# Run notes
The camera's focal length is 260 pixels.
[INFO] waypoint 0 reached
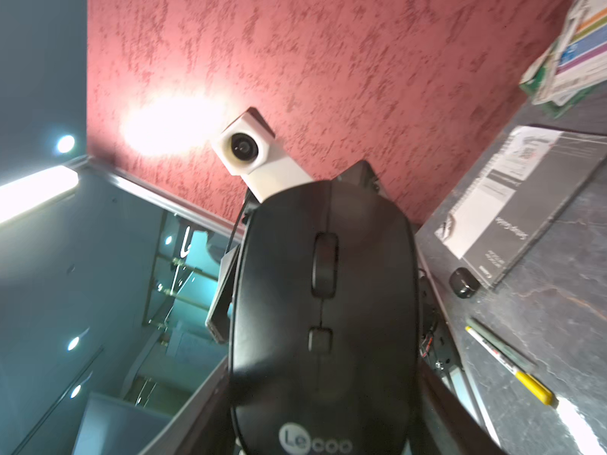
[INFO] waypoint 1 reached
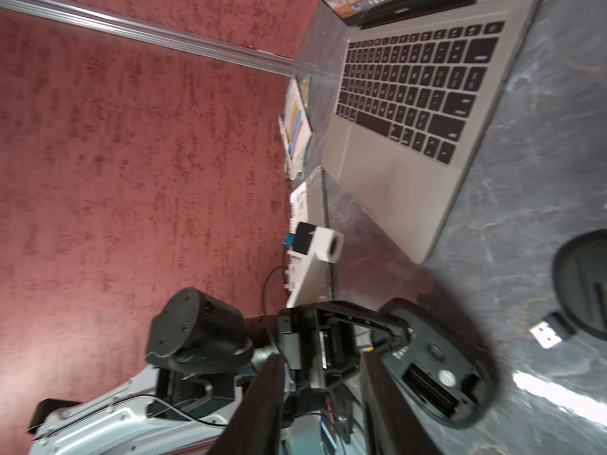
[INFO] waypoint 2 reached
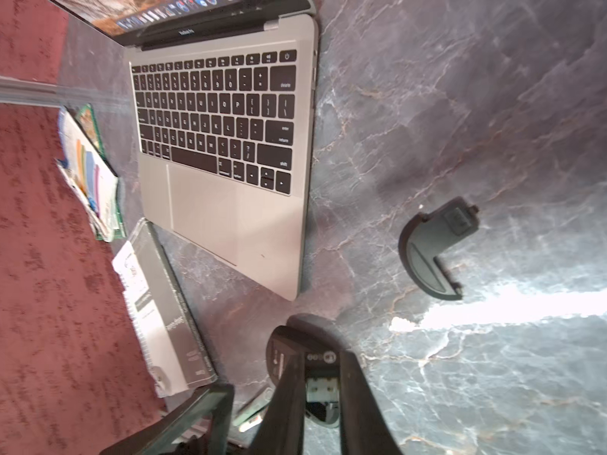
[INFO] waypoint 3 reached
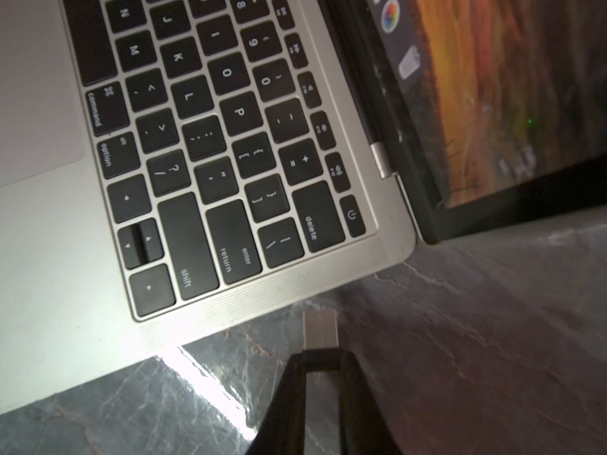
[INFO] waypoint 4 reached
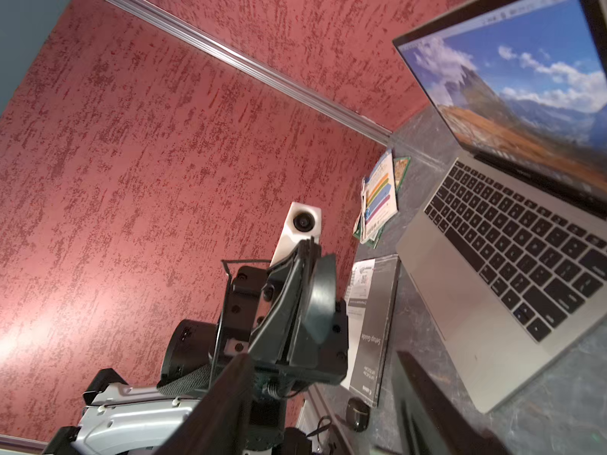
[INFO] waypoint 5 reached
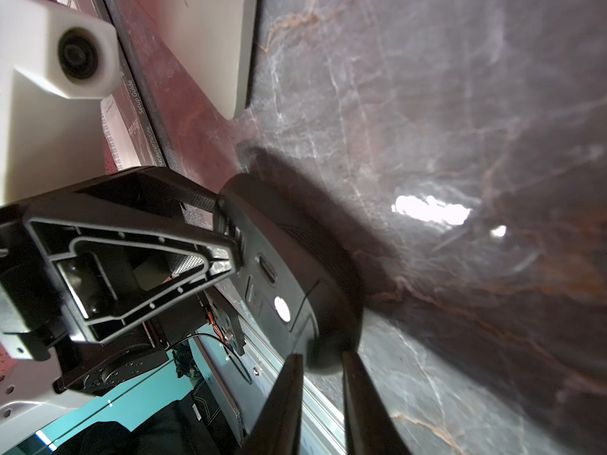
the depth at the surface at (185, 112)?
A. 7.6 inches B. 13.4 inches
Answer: A.
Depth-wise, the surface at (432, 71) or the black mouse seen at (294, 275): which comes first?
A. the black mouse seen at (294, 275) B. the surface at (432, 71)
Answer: B.
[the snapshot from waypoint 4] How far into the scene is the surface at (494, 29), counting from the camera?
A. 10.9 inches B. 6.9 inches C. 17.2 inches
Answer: B.
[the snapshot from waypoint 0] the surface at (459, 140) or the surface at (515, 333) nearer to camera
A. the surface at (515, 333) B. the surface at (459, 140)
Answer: A.
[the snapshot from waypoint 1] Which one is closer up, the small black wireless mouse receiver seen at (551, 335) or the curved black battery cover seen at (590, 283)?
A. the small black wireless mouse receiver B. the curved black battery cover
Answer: B.
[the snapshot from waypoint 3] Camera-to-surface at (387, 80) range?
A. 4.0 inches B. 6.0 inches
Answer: A.
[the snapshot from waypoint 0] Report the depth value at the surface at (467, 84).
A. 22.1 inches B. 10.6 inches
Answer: A.
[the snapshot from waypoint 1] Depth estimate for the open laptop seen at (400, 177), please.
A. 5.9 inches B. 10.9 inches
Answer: B.
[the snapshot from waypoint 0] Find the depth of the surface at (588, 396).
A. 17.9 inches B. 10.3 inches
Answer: B.
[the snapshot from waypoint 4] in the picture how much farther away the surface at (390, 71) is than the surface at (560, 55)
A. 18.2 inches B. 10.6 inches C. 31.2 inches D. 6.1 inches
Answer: A.
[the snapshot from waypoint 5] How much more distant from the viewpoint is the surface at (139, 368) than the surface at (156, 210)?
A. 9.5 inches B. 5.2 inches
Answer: B.
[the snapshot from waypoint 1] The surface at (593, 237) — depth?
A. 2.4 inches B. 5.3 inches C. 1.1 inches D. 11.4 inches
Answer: B.
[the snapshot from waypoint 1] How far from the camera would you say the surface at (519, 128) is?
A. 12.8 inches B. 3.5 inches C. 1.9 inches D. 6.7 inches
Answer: D.
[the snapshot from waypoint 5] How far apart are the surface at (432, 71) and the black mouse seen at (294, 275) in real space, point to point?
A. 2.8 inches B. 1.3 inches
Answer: A.
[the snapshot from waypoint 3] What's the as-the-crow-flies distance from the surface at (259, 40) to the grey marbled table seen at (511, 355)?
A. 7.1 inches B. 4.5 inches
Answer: A.
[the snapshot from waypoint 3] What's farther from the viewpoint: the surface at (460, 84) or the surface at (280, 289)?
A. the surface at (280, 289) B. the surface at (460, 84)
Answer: A.
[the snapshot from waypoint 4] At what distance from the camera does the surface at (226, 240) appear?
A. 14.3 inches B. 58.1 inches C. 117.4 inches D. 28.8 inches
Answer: D.
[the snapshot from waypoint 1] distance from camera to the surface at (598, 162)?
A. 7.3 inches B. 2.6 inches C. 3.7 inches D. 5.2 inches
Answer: D.
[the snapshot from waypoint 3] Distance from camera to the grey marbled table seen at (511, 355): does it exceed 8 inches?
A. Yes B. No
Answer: B.
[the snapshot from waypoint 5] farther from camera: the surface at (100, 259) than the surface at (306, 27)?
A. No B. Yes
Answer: B.
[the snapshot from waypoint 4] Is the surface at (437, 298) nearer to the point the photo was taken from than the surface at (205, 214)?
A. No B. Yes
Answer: B.
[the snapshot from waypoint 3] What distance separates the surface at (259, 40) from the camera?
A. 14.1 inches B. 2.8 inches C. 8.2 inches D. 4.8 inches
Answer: D.
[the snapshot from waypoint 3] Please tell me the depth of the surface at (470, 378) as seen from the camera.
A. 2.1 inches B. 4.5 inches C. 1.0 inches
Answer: B.
